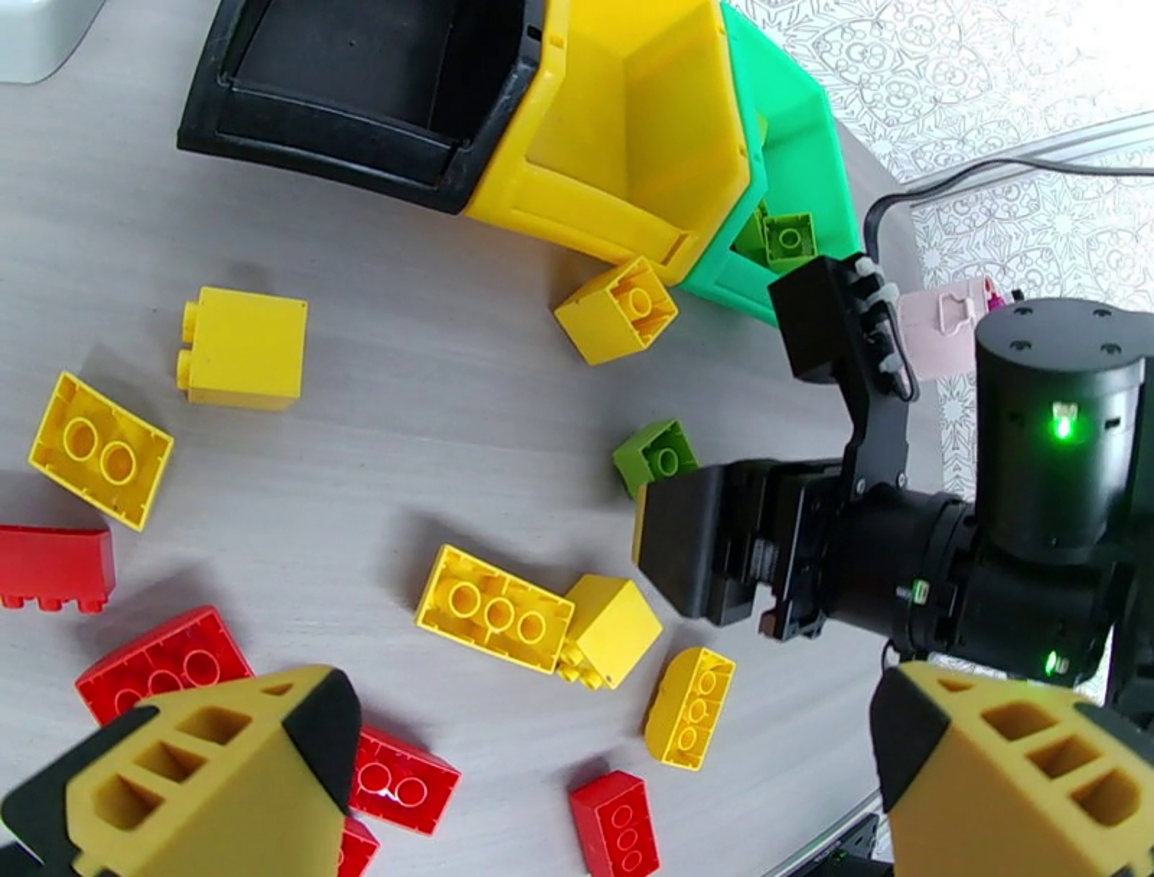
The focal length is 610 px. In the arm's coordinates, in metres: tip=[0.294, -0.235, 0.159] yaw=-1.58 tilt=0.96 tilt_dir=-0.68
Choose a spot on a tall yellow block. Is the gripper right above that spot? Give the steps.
Tall yellow block: pixel (247, 345)
Going straight down, the gripper lands at: (331, 625)
Error right in the picture: about -0.046 m
Error up in the picture: about 0.088 m
Picture right, in the arm's axes = (cos(yaw), sin(yaw)) = (cos(-1.58), sin(-1.58)) = (-0.009, -1.000)
Picture up, in the arm's axes = (-sin(yaw), cos(yaw)) = (1.000, -0.009)
Move = error right * picture right + error up * picture up = -0.046 * (-0.009, -1.000) + 0.088 * (1.000, -0.009) = (0.088, 0.045) m
Target = tip + move = (0.294, -0.235) + (0.088, 0.045) = (0.382, -0.190) m
Length of the move = sqrt(0.088^2 + 0.045^2) = 0.099 m
Lined up (within 0.02 m)? 0.099 >= 0.02, so no
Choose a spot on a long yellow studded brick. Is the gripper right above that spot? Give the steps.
Long yellow studded brick: pixel (495, 609)
Going straight down, the gripper lands at: (331, 625)
Error right in the picture: about 0.063 m
Error up in the picture: about 0.009 m
Picture right, in the arm's axes = (cos(yaw), sin(yaw)) = (cos(-1.58), sin(-1.58)) = (-0.009, -1.000)
Picture up, in the arm's axes = (-sin(yaw), cos(yaw)) = (1.000, -0.009)
Move = error right * picture right + error up * picture up = 0.063 * (-0.009, -1.000) + 0.009 * (1.000, -0.009) = (0.008, -0.063) m
Target = tip + move = (0.294, -0.235) + (0.008, -0.063) = (0.302, -0.298) m
Length of the move = sqrt(0.008^2 + (-0.063)^2) = 0.064 m
Lined up (within 0.02 m)? 0.064 >= 0.02, so no
